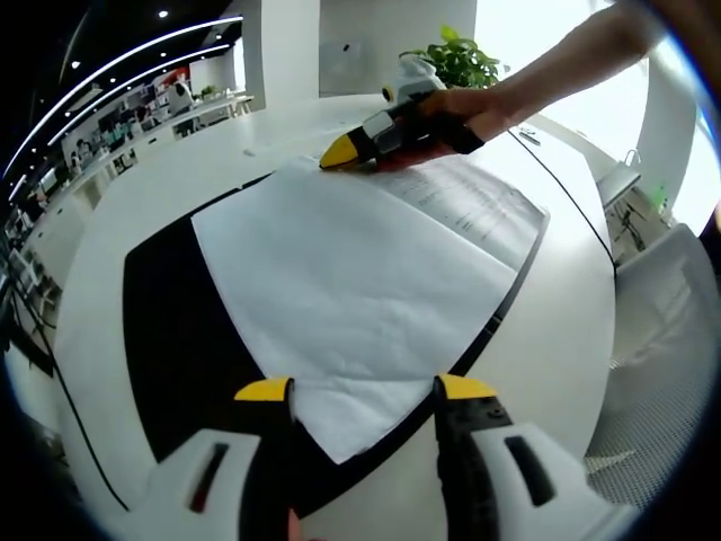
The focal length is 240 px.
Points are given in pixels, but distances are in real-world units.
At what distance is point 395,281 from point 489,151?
456 millimetres

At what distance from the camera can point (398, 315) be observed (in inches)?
5.92

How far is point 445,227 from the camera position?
207mm

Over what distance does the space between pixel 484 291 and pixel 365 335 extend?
0.312 ft

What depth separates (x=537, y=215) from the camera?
9.12 inches

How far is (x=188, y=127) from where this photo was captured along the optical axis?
2.688 meters

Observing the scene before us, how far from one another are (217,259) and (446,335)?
193 mm

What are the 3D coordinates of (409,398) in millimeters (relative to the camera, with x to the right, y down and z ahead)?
(25, 70, 116)

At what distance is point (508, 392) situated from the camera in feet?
0.381

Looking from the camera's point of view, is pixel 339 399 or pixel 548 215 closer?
pixel 339 399

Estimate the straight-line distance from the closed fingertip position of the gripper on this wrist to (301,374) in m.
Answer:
0.040

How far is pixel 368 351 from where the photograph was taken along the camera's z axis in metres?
0.135

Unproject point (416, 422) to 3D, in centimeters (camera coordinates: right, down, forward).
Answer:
(2.9, 8.3, 10.8)

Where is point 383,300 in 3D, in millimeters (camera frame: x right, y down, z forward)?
(13, 20, 157)

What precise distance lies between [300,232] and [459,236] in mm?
141

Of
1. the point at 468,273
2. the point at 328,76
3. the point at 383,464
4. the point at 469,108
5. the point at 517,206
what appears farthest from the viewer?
the point at 328,76

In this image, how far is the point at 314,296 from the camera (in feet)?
0.521

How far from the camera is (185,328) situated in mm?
137

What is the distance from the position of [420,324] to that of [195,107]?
478.5cm

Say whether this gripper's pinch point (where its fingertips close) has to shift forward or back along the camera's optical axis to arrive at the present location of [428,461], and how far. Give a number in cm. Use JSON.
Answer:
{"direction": "back", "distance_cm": 2.3}

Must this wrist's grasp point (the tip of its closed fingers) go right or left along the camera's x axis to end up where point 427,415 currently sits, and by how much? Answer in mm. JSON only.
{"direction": "right", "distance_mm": 32}

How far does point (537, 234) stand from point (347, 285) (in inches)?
8.62

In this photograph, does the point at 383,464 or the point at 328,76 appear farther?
the point at 328,76

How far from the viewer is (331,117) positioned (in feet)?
1.796

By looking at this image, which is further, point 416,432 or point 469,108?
point 469,108

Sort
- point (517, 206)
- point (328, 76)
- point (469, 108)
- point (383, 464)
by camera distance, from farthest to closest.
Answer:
point (328, 76), point (517, 206), point (469, 108), point (383, 464)

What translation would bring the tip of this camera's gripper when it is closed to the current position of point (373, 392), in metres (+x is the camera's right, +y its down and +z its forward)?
(0.002, 0.008, 0.002)
